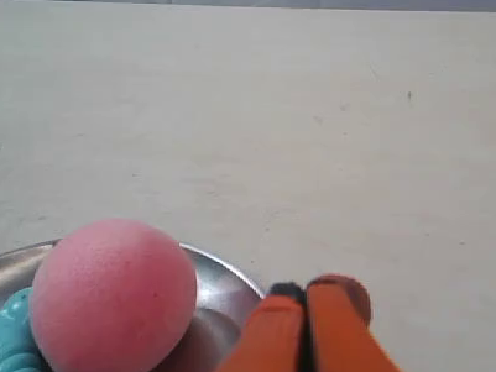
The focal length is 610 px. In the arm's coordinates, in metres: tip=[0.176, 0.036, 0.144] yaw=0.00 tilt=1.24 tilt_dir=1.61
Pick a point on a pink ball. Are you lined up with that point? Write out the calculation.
Pink ball: pixel (110, 303)
Going straight down, the gripper lands: below the image
Gap right in the image ≈ -0.099 m
Gap up in the image ≈ 0.100 m
Image right, in the arm's axes = (cos(yaw), sin(yaw)) = (cos(0.00), sin(0.00)) = (1.000, 0.000)
Image up, in the arm's axes = (-sin(yaw), cos(yaw)) = (0.000, 1.000)
Move = gap right · image right + gap up · image up = -0.099 · (1.000, 0.000) + 0.100 · (0.000, 1.000) = (-0.099, 0.100) m
New position = tip + move = (0.176, 0.036) + (-0.099, 0.100) = (0.077, 0.136) m
Length of the move = √((-0.099)² + 0.100²) = 0.141 m
Lined up (within 0.02 m)? 0.141 ≥ 0.02, so no
